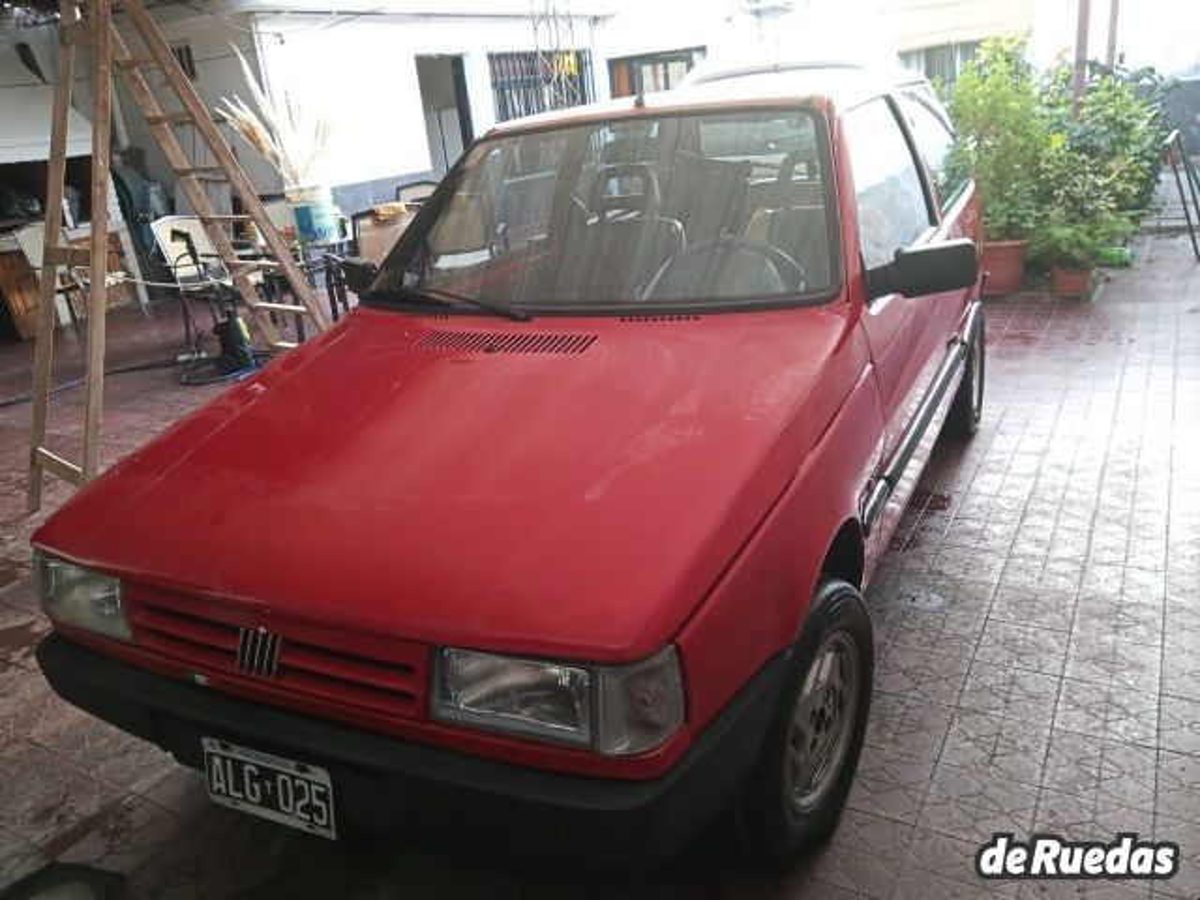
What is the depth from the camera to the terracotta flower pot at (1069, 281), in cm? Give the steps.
Edges: (1050, 283), (1092, 283)
True size across the view ≈ 31.5 cm
Size in pixels = 1092 − 1050 = 42 px
Focal length ≈ 930 px
Depth = focal length × true size ÷ size in pixels = 930 × 31.5 ÷ 42 = 697.5 cm
